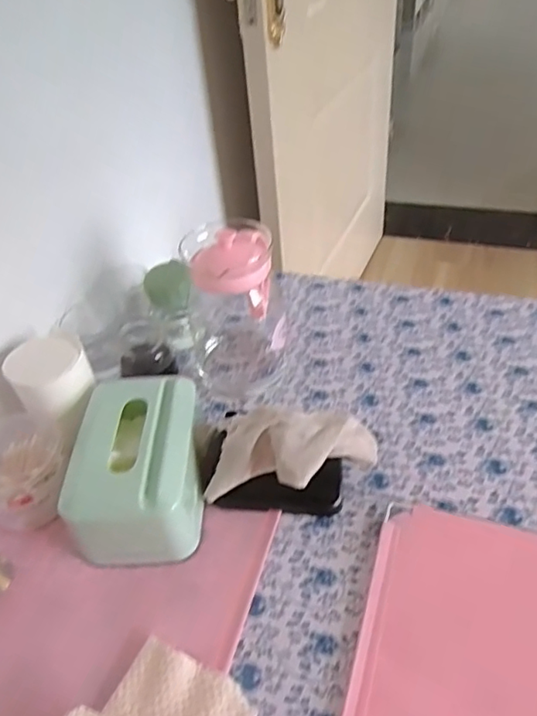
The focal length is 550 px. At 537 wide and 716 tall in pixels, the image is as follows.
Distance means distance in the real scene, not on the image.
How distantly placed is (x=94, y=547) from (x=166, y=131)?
0.647m

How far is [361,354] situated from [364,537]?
0.282m

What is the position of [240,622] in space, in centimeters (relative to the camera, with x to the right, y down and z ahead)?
(-2.6, 24.1, 50.6)

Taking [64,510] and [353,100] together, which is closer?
[64,510]

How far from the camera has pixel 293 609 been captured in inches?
20.22

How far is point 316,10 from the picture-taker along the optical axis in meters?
1.085

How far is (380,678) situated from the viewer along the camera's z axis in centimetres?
46.4

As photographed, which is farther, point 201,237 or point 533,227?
point 533,227

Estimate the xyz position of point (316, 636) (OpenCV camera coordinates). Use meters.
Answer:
(0.043, 0.249, 0.494)

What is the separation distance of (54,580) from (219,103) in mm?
852

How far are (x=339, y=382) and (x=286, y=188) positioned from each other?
551mm

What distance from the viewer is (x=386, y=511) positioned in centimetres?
57.8

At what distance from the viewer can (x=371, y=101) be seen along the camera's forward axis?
1.552 metres

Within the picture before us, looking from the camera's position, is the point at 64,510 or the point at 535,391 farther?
the point at 535,391

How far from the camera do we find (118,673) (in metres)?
0.477

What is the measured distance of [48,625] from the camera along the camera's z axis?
52.0cm

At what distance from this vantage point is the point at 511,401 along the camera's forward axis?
68.4cm

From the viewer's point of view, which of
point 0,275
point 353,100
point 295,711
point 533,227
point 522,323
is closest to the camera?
point 295,711

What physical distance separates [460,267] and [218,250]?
1.538m

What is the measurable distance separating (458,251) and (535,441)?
153.7cm

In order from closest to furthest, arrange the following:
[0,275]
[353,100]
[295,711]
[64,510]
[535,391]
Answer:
[295,711]
[64,510]
[0,275]
[535,391]
[353,100]

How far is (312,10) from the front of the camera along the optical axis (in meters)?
1.073

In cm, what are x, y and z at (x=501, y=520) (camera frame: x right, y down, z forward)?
(23.8, 16.6, 56.7)
